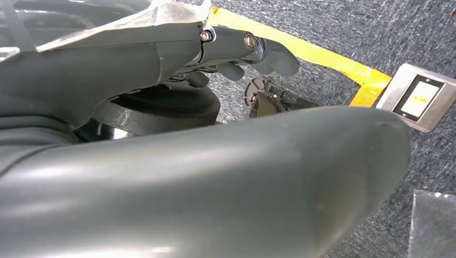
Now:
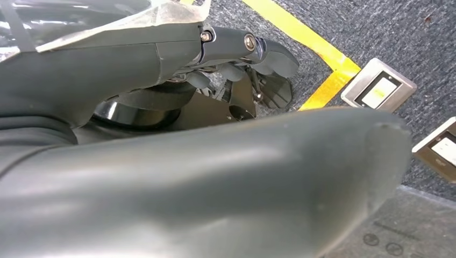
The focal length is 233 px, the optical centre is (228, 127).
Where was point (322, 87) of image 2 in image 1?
[352, 104]
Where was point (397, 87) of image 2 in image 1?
[439, 88]
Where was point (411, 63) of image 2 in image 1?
[449, 60]
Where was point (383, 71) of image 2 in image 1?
[417, 75]
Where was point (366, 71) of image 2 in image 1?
[398, 78]
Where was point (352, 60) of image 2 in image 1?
[379, 70]
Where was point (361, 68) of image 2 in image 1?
[391, 77]
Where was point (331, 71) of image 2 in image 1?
[359, 86]
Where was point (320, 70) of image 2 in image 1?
[346, 87]
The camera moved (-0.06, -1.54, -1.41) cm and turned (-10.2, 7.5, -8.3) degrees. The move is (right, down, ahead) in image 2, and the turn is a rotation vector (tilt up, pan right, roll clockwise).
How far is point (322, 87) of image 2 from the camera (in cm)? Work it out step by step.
Match in image 1: (352, 104)
Lens distortion: small
Without the rotation = (352, 104) rotated by (10.2, -7.5, 8.3) degrees = (323, 79)
Disparity in y = 79 - 87 = -8 px, too small to triangulate
Depth ≈ 59.1 cm
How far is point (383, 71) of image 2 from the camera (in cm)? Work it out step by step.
Match in image 1: (417, 75)
Lens distortion: small
Without the rotation = (417, 75) rotated by (10.2, -7.5, 8.3) degrees = (386, 62)
Disparity in y = 62 - 71 = -9 px, too small to triangulate
Depth ≈ 51.8 cm
